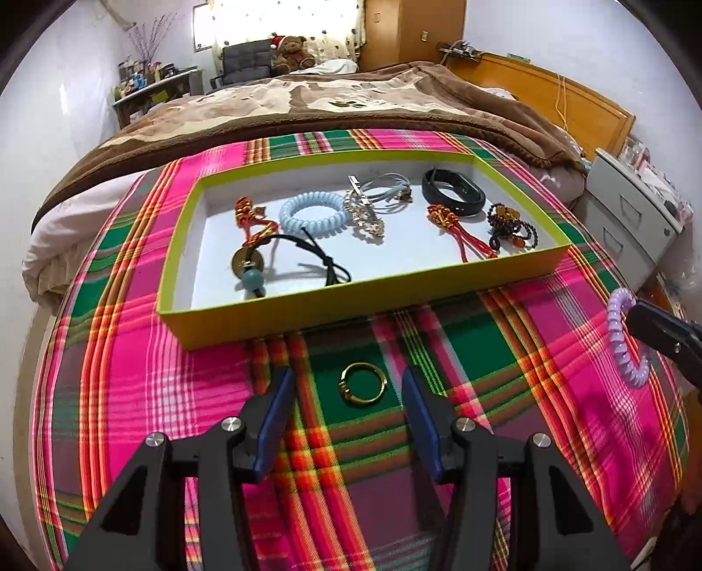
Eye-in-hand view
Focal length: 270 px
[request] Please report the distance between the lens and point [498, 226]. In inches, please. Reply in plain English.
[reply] Point [498, 226] has a depth from the camera of 7.4 inches.
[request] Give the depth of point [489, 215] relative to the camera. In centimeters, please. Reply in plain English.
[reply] The estimated depth of point [489, 215] from the camera is 19.3 centimeters.
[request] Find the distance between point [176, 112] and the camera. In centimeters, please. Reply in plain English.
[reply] In camera coordinates, point [176, 112] has a depth of 72.9 centimeters.
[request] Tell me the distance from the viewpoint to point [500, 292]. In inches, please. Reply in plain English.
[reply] Measured from the camera, point [500, 292] is 6.4 inches away.
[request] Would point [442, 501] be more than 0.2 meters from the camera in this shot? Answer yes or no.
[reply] no
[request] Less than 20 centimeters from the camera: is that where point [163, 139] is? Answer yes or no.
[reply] no
